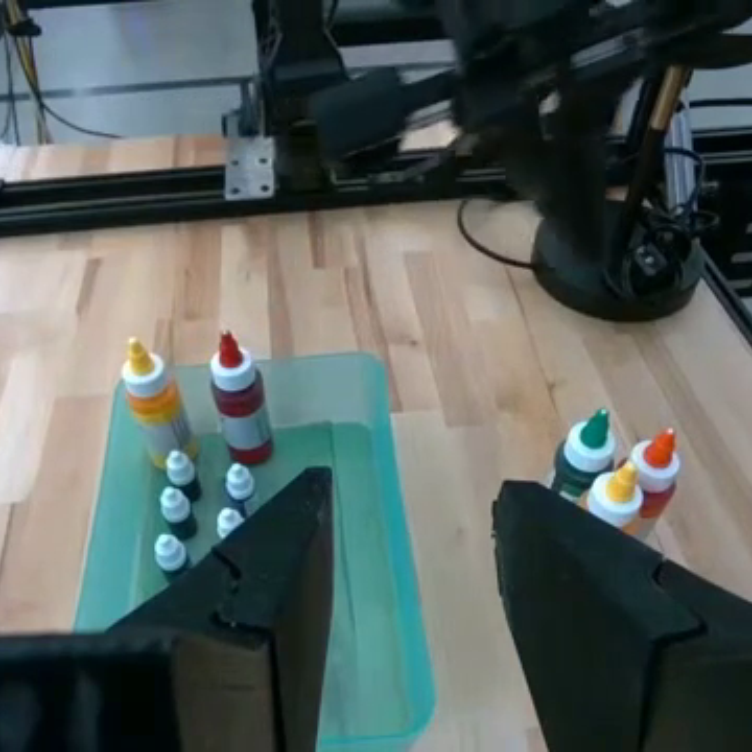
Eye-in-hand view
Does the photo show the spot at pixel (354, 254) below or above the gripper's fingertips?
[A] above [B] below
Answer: [A]
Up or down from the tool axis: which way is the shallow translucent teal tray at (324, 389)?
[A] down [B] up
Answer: [A]
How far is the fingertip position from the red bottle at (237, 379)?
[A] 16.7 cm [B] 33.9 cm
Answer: [B]
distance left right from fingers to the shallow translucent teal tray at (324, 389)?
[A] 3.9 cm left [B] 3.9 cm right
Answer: [A]
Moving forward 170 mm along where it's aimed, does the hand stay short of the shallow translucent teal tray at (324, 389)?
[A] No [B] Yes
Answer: [B]
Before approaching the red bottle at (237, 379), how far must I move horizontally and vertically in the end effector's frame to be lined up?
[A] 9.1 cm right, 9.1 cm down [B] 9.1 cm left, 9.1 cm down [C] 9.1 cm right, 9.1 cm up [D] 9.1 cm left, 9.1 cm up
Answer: [B]
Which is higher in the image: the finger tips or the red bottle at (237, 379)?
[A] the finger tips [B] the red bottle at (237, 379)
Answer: [B]
